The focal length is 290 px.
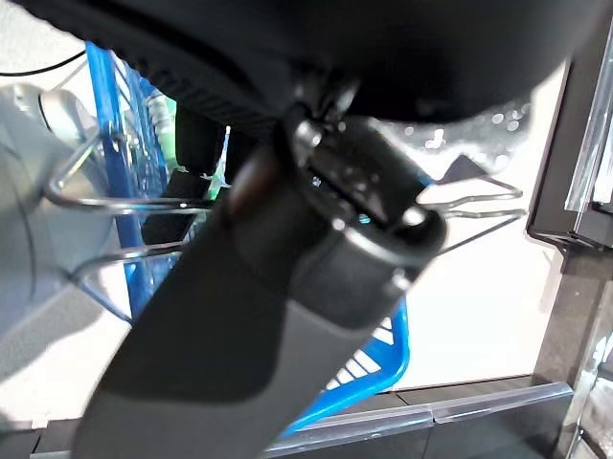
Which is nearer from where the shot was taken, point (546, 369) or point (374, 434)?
point (374, 434)

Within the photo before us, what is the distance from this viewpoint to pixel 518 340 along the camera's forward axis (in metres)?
0.927

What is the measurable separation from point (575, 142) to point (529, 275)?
1.312 feet

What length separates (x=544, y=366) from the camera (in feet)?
3.248

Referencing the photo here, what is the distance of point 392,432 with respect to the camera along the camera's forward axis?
55.8cm

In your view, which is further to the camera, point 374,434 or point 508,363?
point 508,363

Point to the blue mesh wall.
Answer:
[378,359]

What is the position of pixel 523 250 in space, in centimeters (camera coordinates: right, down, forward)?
(65.0, 2.9, 84.6)

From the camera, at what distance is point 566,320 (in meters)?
0.958

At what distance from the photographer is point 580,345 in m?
0.915

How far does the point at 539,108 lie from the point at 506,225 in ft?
1.096

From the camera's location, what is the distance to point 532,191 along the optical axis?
0.819m

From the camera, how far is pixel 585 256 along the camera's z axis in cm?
94.0

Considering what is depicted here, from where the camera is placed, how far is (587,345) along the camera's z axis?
900 mm

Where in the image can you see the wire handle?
(125,203)

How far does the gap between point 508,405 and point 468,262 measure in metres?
0.405

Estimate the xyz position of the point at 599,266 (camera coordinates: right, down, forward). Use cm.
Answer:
(96.0, 8.6, 90.8)

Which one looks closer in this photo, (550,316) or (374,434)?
(374,434)

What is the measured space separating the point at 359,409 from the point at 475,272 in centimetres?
46.5
